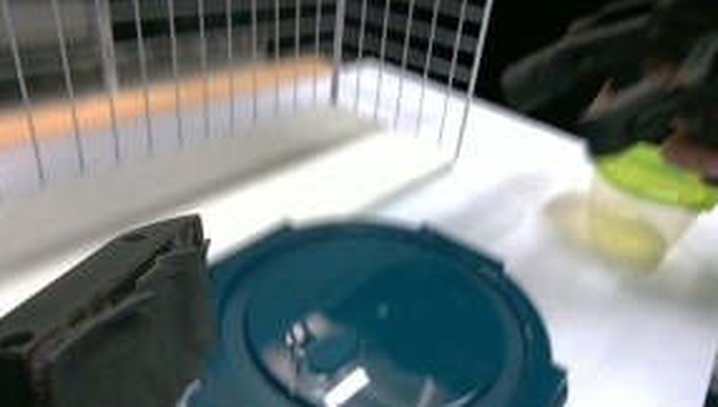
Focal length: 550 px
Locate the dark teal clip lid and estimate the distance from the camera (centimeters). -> x=380, y=352, 20.8 cm
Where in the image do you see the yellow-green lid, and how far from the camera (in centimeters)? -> x=646, y=174, 41.1 cm
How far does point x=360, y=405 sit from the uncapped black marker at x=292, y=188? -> I don't see an uncapped black marker.
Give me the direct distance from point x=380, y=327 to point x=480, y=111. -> Straight line: 46.9 cm.
